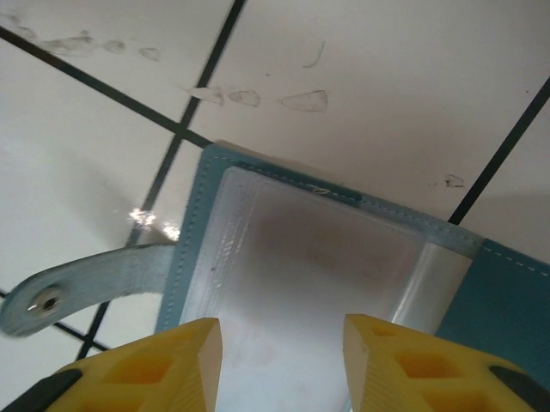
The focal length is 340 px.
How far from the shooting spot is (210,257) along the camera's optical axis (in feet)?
0.426

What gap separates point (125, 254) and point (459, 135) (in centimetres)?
12.2

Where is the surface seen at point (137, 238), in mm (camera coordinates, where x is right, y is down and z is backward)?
(-54, 11, -133)

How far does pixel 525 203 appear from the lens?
114 mm

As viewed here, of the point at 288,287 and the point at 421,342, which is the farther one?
the point at 288,287

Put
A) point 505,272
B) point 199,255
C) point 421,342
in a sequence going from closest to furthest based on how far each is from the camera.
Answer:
point 421,342, point 505,272, point 199,255

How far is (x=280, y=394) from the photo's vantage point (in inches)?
5.17

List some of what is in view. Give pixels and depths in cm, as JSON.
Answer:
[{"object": "stitched teal card holder", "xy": [507, 300], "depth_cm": 11.0}]

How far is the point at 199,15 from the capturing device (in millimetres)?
112

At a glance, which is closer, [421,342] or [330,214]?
[421,342]

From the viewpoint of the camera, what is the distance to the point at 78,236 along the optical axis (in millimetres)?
135

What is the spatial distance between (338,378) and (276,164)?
0.082m

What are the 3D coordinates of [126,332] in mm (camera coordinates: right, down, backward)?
(-63, 52, -143)

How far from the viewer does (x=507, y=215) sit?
11.6 cm

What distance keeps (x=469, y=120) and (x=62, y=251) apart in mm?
160

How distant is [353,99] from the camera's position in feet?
0.370

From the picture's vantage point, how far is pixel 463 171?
0.114m

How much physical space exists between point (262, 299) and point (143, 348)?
0.061m
